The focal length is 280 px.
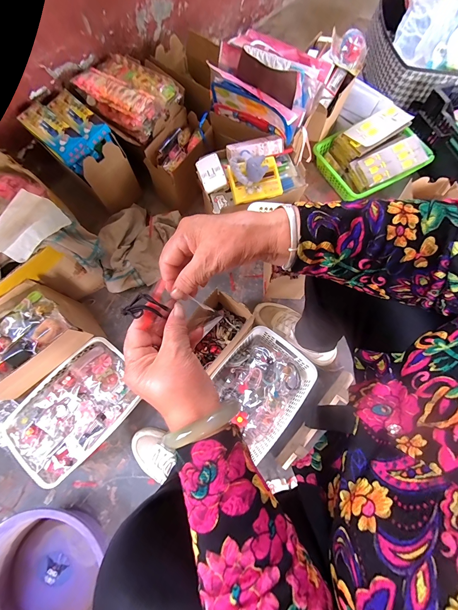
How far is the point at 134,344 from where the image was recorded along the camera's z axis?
248 mm

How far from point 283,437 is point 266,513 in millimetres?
495

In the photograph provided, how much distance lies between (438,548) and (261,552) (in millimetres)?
117

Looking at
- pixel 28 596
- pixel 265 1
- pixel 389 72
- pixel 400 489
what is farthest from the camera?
pixel 265 1

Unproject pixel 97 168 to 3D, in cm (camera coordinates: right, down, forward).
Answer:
(-34.5, -35.8, 72.3)

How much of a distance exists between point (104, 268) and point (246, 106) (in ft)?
1.810

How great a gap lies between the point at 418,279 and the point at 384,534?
0.724 ft

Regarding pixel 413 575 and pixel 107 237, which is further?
pixel 107 237

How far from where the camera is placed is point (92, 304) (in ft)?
2.620

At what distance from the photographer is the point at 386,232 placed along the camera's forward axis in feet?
0.859

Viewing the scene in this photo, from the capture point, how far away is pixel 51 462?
1.955 ft

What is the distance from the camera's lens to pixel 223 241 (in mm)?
250

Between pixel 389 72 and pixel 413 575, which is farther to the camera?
pixel 389 72

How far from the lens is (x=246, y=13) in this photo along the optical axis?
1126 mm

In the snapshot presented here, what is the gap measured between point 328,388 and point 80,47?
114.1 centimetres

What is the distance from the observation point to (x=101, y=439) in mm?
623

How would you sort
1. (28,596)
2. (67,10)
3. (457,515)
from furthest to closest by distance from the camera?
(67,10) → (28,596) → (457,515)

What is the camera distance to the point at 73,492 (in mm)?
663

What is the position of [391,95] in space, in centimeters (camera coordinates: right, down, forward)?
(55.7, -71.7, 94.7)

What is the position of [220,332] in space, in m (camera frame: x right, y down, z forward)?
(-0.022, 0.071, 0.715)

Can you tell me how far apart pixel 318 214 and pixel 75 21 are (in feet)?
3.006

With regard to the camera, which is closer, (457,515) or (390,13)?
(457,515)

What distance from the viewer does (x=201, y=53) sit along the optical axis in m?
0.869
